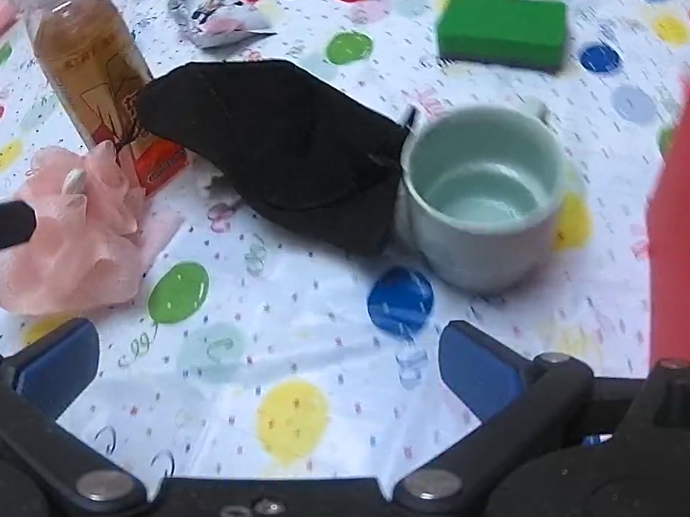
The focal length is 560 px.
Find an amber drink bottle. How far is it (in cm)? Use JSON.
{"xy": [91, 70], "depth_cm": 32.8}
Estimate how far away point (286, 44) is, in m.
0.492
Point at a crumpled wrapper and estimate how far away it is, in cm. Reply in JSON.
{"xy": [220, 18], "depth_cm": 49.7}
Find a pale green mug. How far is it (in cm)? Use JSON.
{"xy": [485, 187], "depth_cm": 30.5}
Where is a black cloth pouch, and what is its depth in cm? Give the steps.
Location: (284, 142)
Opposite edges: (245, 203), (317, 77)
Span in the image = sqrt((317 - 245)^2 + (203 - 77)^2) = 145 px
Physical span: about 9.0 cm
Depth = focal length * physical span / span in the image = 560 * 9.0 / 145 = 34.8 cm
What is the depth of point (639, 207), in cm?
29.0
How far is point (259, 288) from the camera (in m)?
0.326
